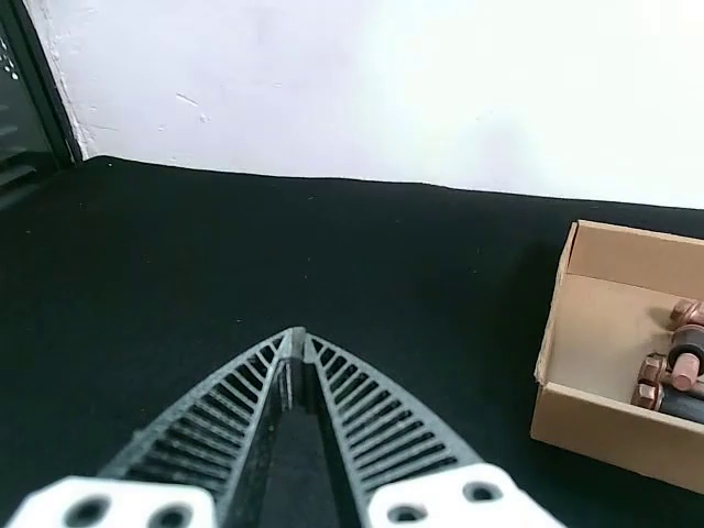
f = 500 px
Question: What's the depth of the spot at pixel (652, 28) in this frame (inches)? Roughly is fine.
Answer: 17 inches.

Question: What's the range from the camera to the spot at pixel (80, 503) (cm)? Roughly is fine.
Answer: 7 centimetres.

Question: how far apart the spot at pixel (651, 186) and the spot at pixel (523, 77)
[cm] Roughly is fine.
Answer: 17 centimetres.

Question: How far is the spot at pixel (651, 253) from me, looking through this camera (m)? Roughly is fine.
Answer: 0.37 metres.

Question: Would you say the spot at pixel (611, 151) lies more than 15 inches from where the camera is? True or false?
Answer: True.

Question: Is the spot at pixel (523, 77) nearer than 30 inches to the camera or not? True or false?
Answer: True.

